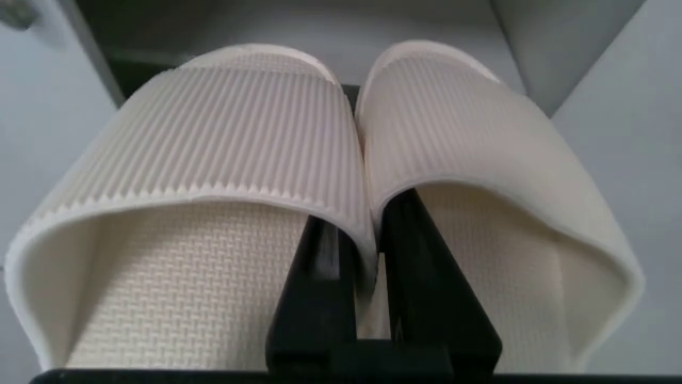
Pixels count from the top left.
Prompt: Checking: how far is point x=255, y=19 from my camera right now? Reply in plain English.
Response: 37.4 cm.

